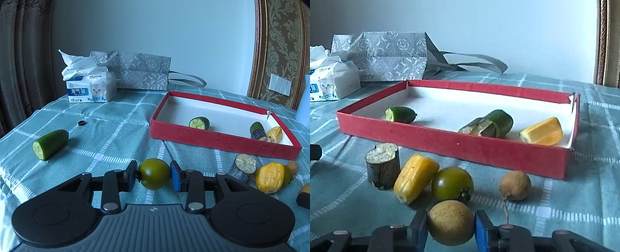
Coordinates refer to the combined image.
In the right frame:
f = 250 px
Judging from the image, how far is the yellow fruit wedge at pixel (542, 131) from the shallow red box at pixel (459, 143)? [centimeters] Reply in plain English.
They're about 10.0 cm apart.
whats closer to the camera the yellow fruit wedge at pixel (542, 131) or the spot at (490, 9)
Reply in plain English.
The yellow fruit wedge at pixel (542, 131) is in front.
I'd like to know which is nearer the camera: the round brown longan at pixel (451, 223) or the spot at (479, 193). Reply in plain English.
The closer one is the round brown longan at pixel (451, 223).
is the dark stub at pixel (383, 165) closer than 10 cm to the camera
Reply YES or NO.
NO
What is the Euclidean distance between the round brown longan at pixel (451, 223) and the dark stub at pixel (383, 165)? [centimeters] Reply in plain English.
Somewhere around 12.8 cm.
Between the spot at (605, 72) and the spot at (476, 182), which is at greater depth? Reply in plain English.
The spot at (605, 72) is further away.
